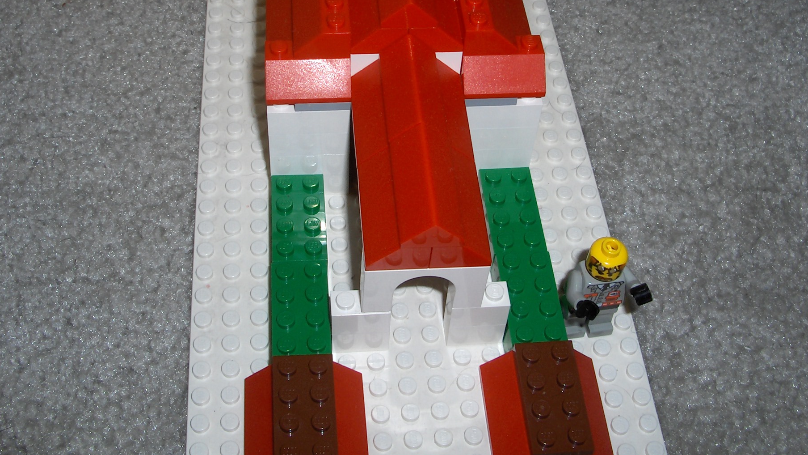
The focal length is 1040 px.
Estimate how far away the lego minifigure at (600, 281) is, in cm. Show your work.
Endpoints: (568, 338), (639, 281)
Real size ~ 2.4 cm
Size in the image = sqrt((639 - 568)**2 + (338 - 281)**2) = 91 px
Distance = focal length * real size / size in the image = 1040 * 2.4 / 91 = 27.4 cm
